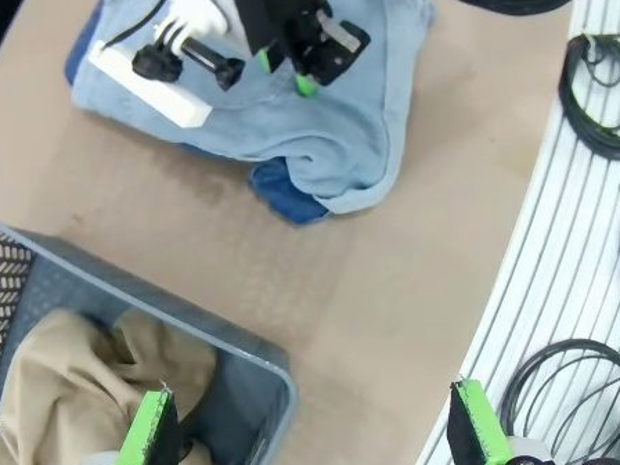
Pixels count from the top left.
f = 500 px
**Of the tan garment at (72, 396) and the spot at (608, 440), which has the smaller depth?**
tan garment at (72, 396)

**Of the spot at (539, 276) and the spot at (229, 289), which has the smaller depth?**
spot at (229, 289)

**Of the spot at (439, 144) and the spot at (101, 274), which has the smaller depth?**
spot at (101, 274)

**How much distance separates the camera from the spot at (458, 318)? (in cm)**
46.5

